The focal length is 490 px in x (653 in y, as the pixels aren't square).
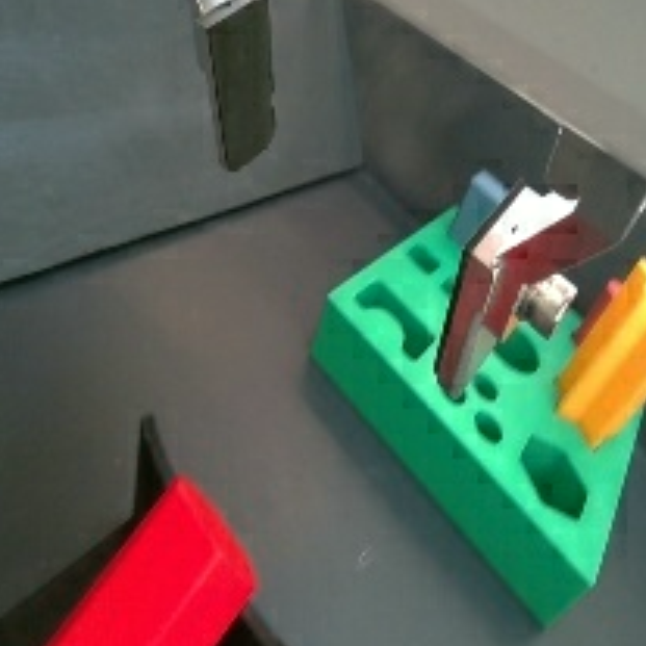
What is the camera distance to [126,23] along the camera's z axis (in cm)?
41.1

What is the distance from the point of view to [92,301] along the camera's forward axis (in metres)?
0.360

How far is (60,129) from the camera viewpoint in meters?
0.367

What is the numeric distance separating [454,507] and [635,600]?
15.8 centimetres

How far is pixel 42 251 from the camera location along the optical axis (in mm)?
353

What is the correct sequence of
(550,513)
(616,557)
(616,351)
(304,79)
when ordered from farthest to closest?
(304,79)
(616,557)
(616,351)
(550,513)

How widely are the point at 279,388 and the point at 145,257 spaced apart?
143 millimetres

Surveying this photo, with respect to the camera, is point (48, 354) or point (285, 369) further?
point (285, 369)

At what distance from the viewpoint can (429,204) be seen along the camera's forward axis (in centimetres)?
57.7

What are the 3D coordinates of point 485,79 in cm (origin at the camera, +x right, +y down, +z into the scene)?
(17.5, -19.7, 52.6)

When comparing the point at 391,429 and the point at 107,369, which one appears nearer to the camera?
the point at 107,369

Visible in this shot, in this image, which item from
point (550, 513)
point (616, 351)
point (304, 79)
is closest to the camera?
point (550, 513)

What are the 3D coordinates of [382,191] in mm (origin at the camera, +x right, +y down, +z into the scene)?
(73, -121, 605)

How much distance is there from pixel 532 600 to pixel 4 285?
1.323ft

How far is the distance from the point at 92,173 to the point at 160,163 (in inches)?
2.38

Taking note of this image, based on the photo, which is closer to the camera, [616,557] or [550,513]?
[550,513]

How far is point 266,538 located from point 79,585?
0.106 meters

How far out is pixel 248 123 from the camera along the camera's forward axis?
16.5cm

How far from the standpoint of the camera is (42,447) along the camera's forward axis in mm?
286

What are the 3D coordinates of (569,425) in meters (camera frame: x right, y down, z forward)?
(0.194, 0.061, 0.381)

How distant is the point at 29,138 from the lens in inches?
13.87

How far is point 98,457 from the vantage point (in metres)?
0.294

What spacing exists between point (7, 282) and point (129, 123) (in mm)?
137
